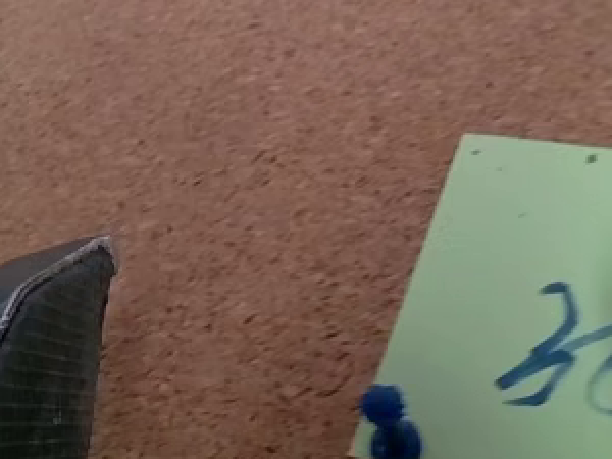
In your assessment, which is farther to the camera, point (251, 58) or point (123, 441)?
point (251, 58)

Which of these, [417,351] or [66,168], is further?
[66,168]

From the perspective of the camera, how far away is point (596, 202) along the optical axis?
0.145 meters

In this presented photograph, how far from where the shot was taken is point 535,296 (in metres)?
0.133

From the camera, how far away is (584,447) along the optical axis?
11.4cm

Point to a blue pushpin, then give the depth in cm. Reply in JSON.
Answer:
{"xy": [388, 423], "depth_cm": 11.4}

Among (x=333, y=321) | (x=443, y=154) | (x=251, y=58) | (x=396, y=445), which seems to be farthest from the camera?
(x=251, y=58)

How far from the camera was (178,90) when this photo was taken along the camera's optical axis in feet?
0.617

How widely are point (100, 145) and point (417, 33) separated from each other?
3.07 inches

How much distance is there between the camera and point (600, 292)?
0.432 ft

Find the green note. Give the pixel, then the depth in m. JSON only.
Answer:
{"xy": [576, 345], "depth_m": 0.125}

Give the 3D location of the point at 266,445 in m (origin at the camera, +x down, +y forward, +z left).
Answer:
(0.033, 0.121, 0.006)

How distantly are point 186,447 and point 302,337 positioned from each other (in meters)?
0.026

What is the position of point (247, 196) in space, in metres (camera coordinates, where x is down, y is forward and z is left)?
(-0.007, 0.159, 0.012)

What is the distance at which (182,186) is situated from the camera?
16.4 cm

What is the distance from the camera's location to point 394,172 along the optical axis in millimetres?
158

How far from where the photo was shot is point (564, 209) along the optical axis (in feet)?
0.477

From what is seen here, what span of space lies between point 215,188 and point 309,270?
0.100ft

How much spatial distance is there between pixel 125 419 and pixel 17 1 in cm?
15.4
